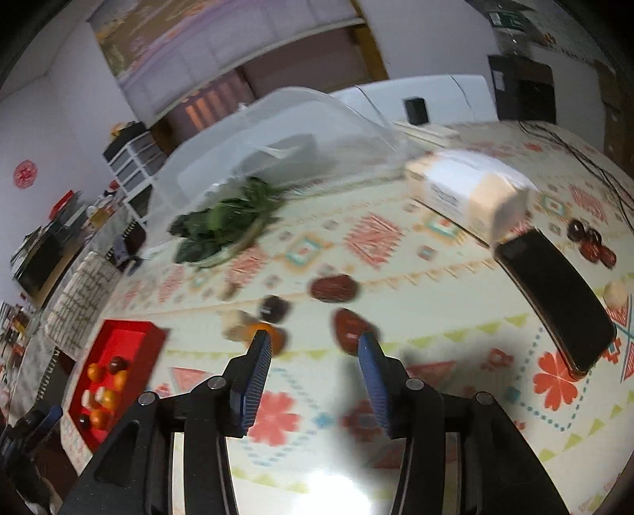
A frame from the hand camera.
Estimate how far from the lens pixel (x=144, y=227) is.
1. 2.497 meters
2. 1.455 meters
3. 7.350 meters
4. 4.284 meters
2.
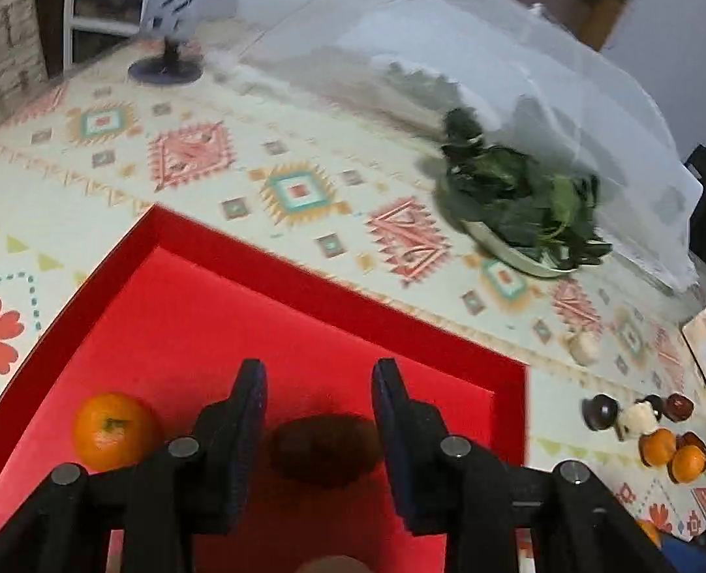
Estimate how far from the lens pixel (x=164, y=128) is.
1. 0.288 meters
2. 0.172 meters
1.
